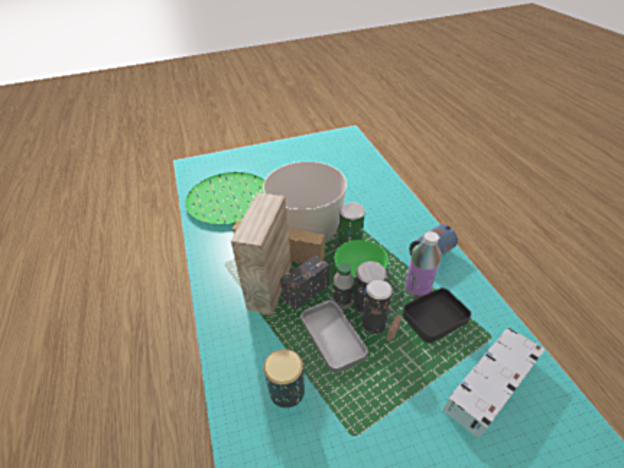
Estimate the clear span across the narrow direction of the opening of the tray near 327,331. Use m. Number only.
0.09
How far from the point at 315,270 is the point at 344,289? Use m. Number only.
0.09
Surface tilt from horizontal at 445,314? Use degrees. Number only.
0
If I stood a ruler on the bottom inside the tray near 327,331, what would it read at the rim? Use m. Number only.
0.02
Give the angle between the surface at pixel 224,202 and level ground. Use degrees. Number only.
0
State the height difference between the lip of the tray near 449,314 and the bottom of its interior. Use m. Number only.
0.02
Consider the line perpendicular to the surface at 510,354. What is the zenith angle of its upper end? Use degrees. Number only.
0
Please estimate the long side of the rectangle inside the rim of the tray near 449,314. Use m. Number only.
0.13
